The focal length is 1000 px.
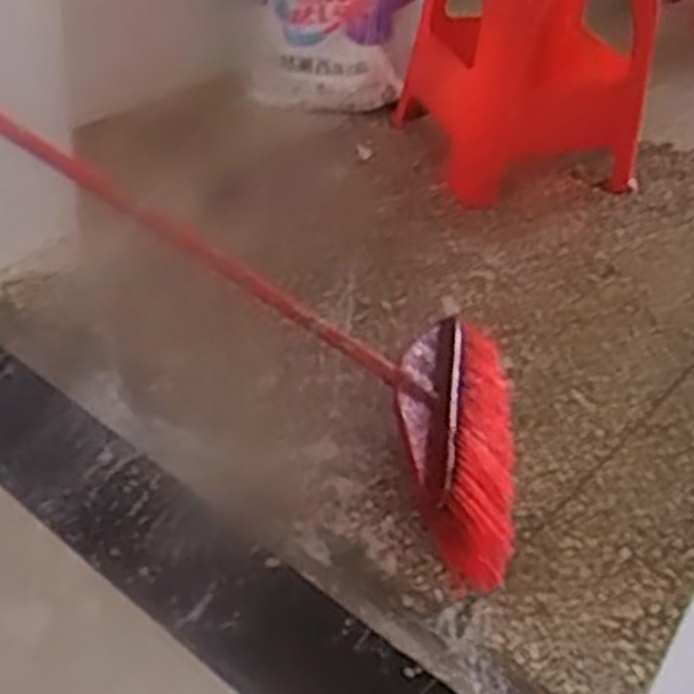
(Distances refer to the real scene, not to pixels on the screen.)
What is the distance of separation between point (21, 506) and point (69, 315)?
391 millimetres

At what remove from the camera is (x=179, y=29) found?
2.031 metres

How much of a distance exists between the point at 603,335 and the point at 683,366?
13.3 cm

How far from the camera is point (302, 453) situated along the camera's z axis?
1273 mm

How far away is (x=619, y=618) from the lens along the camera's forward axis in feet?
3.624

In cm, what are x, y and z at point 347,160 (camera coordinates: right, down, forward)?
(0.0, -36.2, 192.4)

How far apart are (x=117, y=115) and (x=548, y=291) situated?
0.978m

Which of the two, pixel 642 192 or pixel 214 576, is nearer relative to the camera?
pixel 214 576

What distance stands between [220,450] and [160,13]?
1.150m

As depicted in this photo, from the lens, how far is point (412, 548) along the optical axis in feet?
3.756

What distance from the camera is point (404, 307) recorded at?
152.9cm

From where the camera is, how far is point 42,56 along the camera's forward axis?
197.3cm

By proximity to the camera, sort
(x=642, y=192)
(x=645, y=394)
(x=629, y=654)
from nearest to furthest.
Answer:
(x=629, y=654) → (x=645, y=394) → (x=642, y=192)

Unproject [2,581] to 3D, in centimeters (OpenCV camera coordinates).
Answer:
(-36.3, 24.7, 104.8)

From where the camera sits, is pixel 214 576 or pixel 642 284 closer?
pixel 214 576

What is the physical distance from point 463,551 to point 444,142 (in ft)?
3.176

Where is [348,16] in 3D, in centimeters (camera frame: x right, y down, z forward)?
(0.3, -64.7, 193.5)

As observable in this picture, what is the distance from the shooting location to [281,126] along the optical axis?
78.87 inches

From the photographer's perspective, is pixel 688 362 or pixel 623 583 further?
pixel 688 362

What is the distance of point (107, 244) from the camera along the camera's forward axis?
151.3cm

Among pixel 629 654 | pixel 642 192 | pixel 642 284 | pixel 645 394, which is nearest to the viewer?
pixel 629 654

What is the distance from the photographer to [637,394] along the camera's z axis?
1.402m

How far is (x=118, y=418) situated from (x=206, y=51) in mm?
1040
